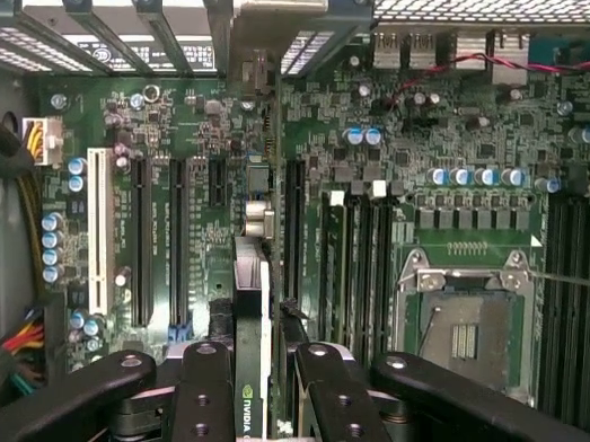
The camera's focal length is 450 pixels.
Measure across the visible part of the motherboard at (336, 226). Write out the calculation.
Real size ≈ 28.3 cm
Edge pixels: (45, 214), (568, 236)
Size in the image = √((568 − 45)² + (236 − 214)²) = 523 px
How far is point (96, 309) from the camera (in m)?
0.227
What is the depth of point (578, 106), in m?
0.237
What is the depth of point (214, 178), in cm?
23.5
